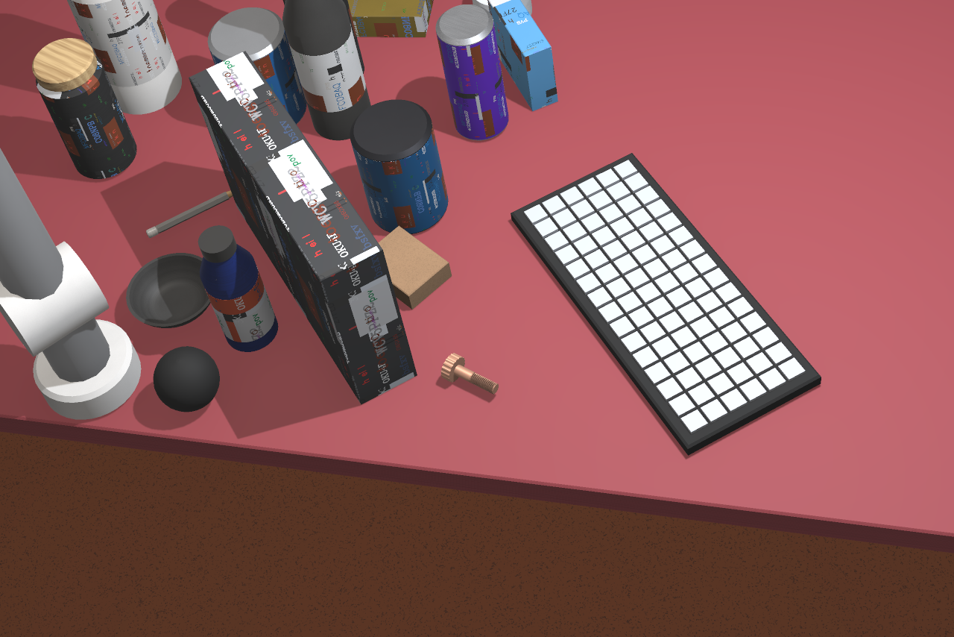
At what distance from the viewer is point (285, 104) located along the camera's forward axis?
1.61 metres

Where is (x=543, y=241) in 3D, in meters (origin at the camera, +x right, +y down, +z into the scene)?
(0.060, -0.069, 1.495)

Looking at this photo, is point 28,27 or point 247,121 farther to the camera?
point 28,27

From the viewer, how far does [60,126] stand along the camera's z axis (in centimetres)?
157.0

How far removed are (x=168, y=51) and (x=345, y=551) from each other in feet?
2.67

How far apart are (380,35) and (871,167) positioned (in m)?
0.52

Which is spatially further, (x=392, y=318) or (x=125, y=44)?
(x=125, y=44)

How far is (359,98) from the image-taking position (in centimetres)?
159.3

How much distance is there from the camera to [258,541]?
224.3 cm

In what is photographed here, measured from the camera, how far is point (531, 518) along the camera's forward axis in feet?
7.25

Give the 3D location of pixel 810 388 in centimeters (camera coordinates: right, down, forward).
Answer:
(27.7, 5.8, 138.0)

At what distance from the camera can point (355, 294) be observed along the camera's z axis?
1.32 m

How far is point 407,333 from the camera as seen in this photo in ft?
4.83

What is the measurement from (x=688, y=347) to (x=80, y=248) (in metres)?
0.59

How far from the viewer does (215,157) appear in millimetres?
1629

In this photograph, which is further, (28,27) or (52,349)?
(28,27)

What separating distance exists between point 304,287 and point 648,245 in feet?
1.02
